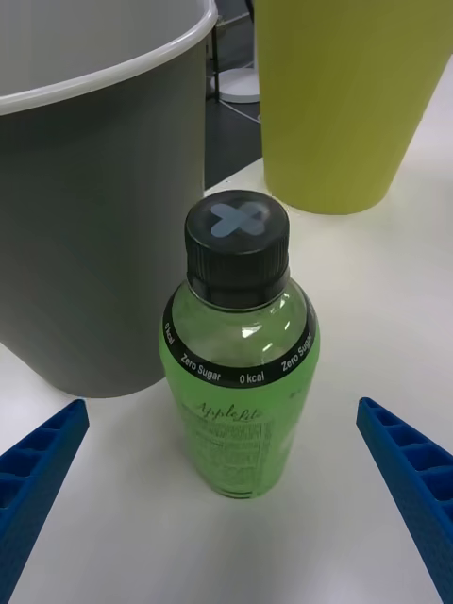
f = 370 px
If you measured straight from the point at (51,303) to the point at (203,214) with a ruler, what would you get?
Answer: 12.1cm
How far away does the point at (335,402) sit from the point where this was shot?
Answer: 28.5cm
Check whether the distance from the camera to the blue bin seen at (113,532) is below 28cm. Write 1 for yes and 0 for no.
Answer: I don't see a blue bin.
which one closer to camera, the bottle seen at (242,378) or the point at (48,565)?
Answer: the bottle seen at (242,378)
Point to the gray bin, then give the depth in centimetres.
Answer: (93,237), 16.8cm
